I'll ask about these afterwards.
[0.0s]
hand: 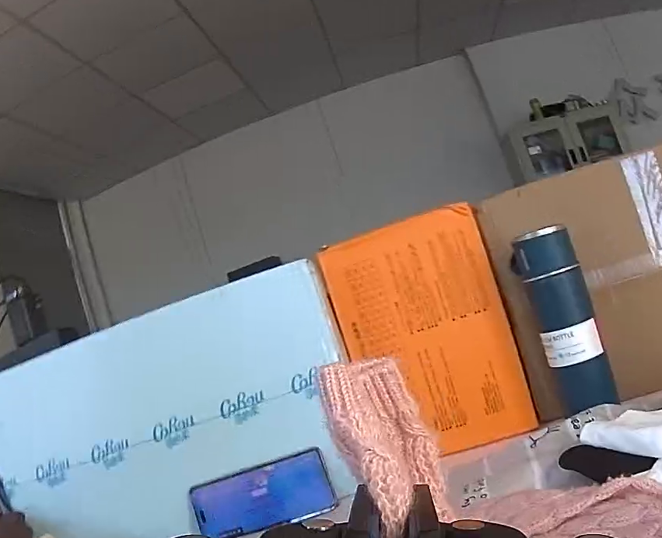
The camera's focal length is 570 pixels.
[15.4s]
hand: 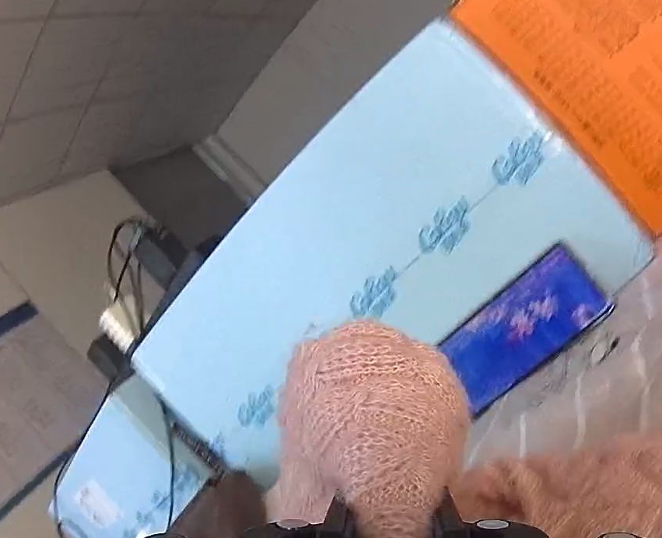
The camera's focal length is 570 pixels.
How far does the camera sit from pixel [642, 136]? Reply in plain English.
Somewhere near 45 cm.
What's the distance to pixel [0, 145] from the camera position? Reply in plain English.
Approximately 264 cm.
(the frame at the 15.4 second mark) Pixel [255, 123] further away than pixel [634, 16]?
Yep.
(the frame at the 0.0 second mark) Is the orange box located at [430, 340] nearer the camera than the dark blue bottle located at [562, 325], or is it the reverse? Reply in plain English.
The dark blue bottle sits closer.
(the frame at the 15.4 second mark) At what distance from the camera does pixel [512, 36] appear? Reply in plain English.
It's about 48 cm away.
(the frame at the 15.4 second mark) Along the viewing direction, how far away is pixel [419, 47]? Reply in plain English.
Close to 46 cm.
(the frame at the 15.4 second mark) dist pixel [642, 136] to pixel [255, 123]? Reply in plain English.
That's roughly 435 cm.
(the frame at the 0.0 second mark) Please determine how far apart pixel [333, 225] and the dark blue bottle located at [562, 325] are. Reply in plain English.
They're about 378 cm apart.
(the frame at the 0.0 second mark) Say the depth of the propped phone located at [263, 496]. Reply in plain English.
I'd say 61 cm.
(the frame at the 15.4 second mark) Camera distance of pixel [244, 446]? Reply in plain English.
Roughly 59 cm.
